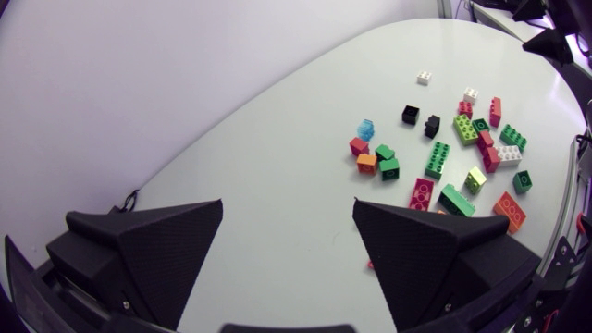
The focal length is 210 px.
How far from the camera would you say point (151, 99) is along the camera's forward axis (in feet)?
1.835

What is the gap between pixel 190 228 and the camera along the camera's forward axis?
72mm

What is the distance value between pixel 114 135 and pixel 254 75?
544 mm

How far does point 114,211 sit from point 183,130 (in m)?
0.434

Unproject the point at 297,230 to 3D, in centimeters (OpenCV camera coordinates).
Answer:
(1.9, 13.5, 33.5)

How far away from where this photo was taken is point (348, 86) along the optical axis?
1.769ft

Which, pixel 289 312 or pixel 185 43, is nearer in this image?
pixel 289 312

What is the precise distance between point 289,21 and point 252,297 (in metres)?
0.770

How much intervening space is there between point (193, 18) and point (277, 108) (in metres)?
0.383

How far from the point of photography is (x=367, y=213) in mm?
92

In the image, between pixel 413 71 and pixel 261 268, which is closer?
pixel 261 268

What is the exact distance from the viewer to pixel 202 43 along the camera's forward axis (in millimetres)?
547

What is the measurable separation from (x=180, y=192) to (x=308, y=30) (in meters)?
0.693

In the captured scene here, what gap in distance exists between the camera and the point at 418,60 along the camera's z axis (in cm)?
49.0

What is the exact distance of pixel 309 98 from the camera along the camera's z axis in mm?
574

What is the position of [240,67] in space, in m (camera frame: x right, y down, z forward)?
(-0.150, -0.277, 0.649)

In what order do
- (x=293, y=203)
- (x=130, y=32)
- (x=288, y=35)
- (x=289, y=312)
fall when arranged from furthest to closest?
(x=288, y=35)
(x=130, y=32)
(x=293, y=203)
(x=289, y=312)

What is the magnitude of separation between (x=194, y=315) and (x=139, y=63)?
668 mm

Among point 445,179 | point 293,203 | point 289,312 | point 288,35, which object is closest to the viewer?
point 289,312

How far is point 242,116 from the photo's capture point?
666 millimetres

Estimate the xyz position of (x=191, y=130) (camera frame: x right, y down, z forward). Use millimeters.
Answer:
(-333, -69, 688)

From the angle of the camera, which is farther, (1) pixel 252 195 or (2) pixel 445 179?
(1) pixel 252 195

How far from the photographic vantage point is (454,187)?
9.99 inches
